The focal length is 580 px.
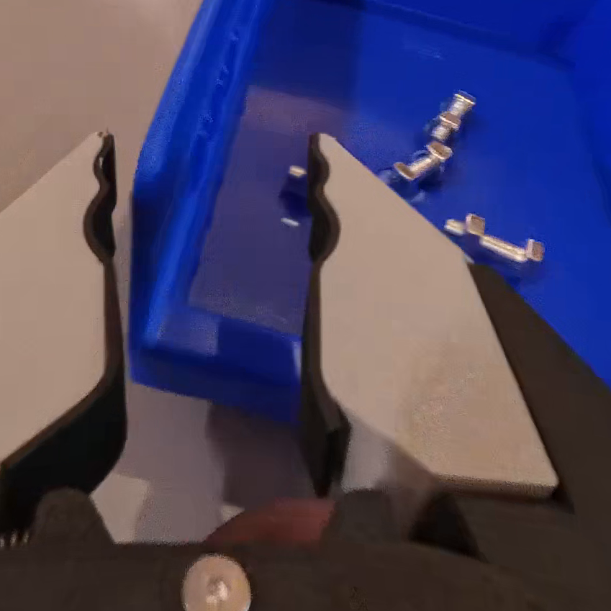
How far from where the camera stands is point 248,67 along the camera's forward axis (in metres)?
0.261

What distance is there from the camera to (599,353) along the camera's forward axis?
25.5cm

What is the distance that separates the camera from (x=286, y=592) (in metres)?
0.056

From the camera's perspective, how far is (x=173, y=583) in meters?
0.055

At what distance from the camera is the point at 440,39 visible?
1.115 feet

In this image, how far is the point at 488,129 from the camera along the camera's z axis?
12.14 inches
